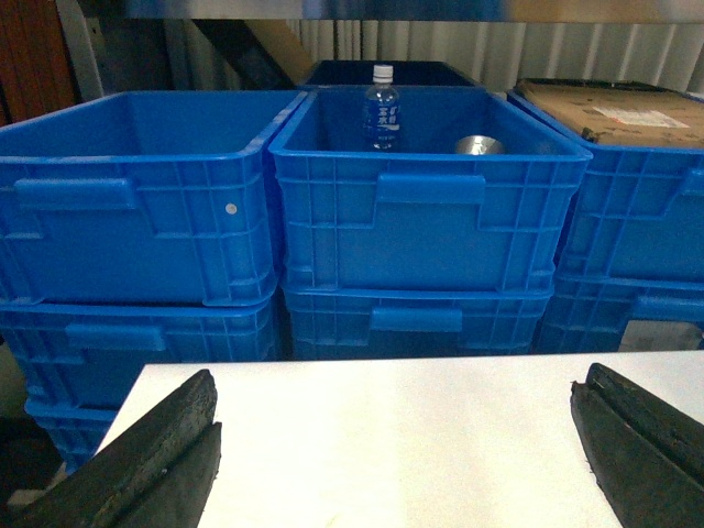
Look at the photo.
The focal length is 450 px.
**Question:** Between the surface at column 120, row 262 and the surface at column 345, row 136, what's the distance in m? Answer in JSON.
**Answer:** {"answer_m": 0.480}

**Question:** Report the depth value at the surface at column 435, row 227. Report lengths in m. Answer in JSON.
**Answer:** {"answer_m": 0.457}

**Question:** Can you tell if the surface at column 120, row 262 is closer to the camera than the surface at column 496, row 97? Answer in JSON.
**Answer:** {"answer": true}

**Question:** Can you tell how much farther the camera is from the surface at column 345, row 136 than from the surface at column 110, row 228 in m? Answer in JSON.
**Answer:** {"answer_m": 0.381}

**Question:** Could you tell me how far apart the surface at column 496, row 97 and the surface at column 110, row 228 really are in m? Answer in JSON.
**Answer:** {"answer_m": 0.610}

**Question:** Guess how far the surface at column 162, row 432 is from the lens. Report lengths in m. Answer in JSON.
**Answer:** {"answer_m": 0.077}

